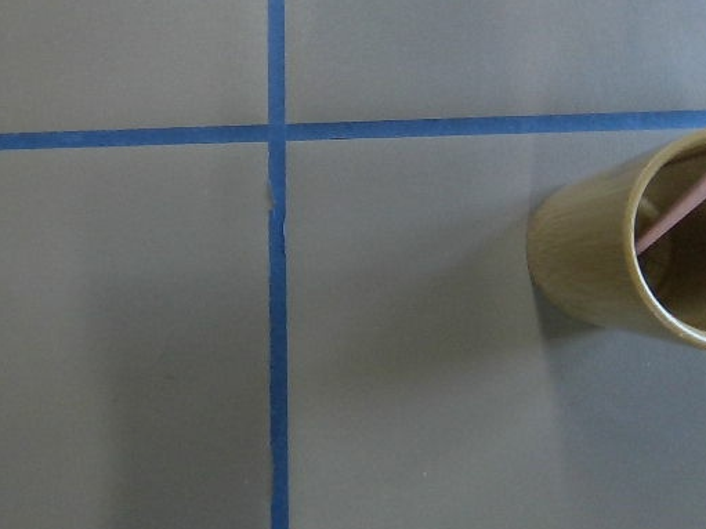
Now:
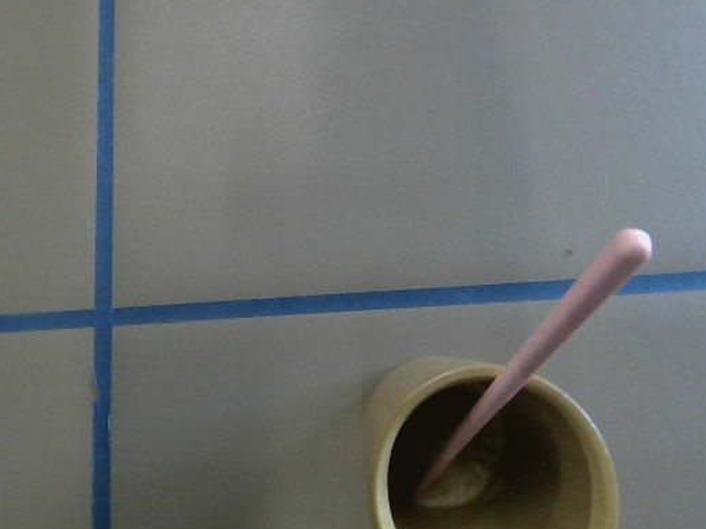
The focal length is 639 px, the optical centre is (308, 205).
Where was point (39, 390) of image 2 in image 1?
[217, 197]
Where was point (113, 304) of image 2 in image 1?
[287, 120]
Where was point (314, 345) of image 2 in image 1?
[483, 164]
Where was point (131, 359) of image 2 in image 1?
[305, 172]
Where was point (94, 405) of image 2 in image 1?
[270, 213]
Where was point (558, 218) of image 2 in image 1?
out of view
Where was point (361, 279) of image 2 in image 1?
[530, 103]
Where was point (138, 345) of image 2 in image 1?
[312, 159]
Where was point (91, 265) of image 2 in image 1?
[265, 82]
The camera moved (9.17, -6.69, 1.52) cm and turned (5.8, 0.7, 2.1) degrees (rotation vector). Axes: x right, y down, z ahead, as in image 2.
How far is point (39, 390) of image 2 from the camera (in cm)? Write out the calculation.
In image 1: (217, 197)
Lens distortion: small
With the camera's turn undone = (217, 197) rotated by (-5.8, -0.7, -2.1) degrees = (210, 265)
Parallax in x = 210 − 39 = 171 px
Pixels from centre = 210 − 308 = -98 px
Depth = (focal length × move right − pixels from centre × move ahead) / parallax = (639 × 9.17 − (-98) × 1.52) / 171 = (5859.63 − (-148.96)) / 171 = 6008.59 / 171 = 35.1 cm
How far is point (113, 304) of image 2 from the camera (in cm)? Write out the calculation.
In image 1: (287, 120)
Lens distortion: small
With the camera's turn undone = (287, 120) rotated by (-5.8, -0.7, -2.1) degrees = (277, 186)
Parallax in x = 277 − 113 = 164 px
Pixels from centre = 277 − 308 = -31 px
Depth = (focal length × move right − pixels from centre × move ahead) / parallax = (639 × 9.17 − (-31) × 1.52) / 164 = (5859.63 − (-47.12)) / 164 = 5906.75 / 164 = 36.0 cm
